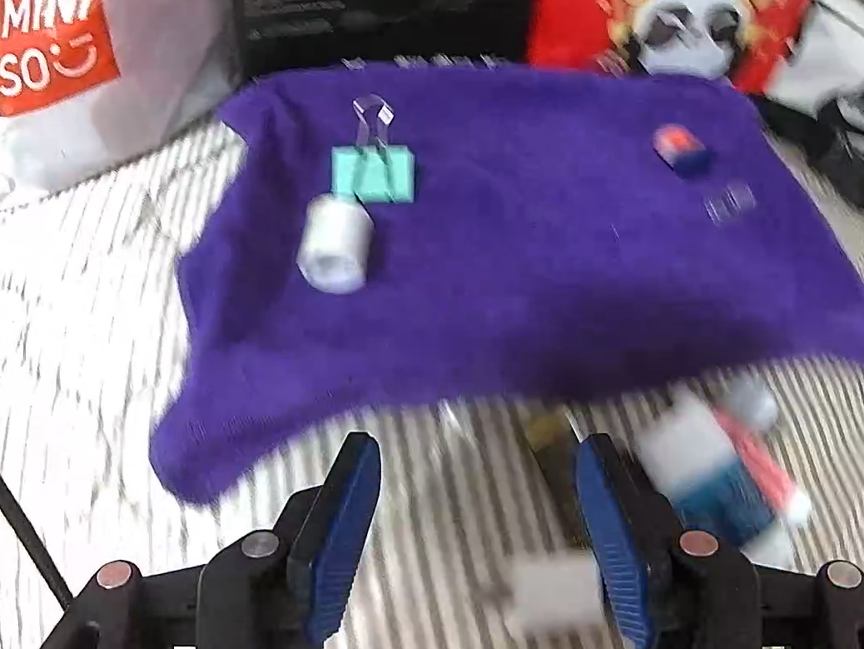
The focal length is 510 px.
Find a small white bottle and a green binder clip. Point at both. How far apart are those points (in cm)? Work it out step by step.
Small white bottle: pixel (335, 250), depth ≈ 21.0 cm
Green binder clip: pixel (374, 175), depth ≈ 25.8 cm
Gap across the image ≈ 4.6 cm
Depth gap = 25.8 − 21.0 = 4.8 cm
Distance = √(gap across the image² + depth gap²) = √(4.6² + 4.8²) = 6.6 cm
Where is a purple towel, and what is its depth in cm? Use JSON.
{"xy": [529, 279], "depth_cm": 24.5}
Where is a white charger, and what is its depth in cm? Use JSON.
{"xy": [554, 595], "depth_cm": 14.6}
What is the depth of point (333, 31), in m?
0.291
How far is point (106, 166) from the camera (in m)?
0.261
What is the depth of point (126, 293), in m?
0.221
